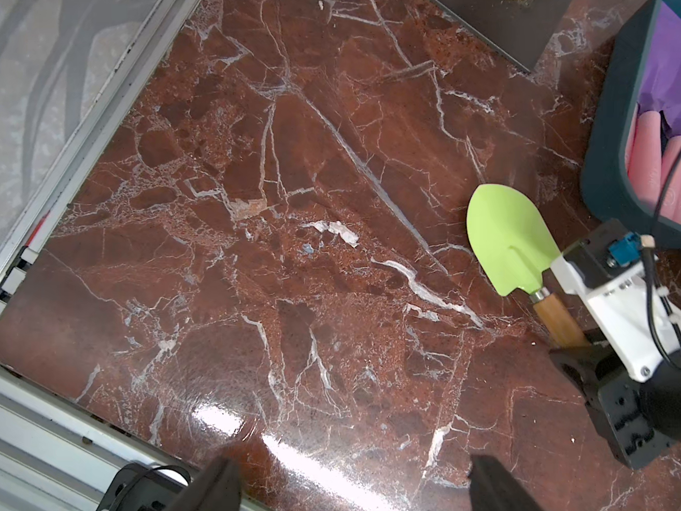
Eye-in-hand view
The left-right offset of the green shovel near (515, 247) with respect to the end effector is 15.7 centimeters right.
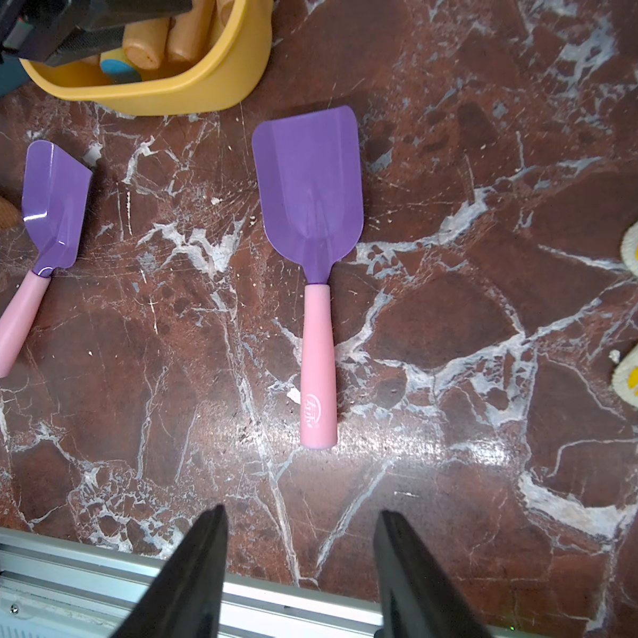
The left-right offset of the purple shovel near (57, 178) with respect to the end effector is 20.0 centimeters left.
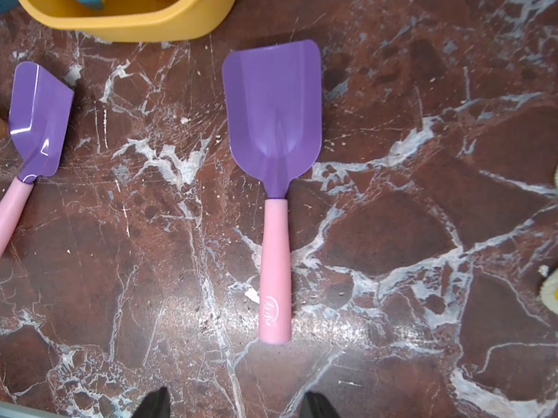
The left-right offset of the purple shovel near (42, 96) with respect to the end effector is 17.6 centimeters left.
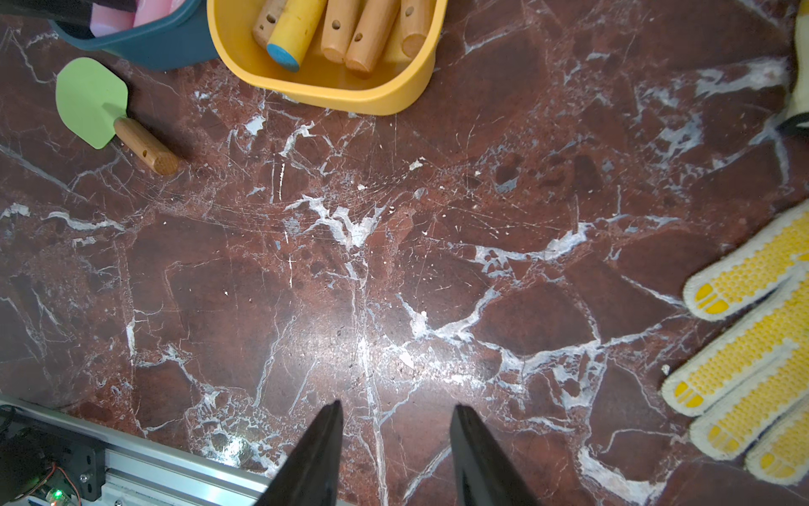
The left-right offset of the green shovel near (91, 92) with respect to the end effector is 32.5 centimeters left.
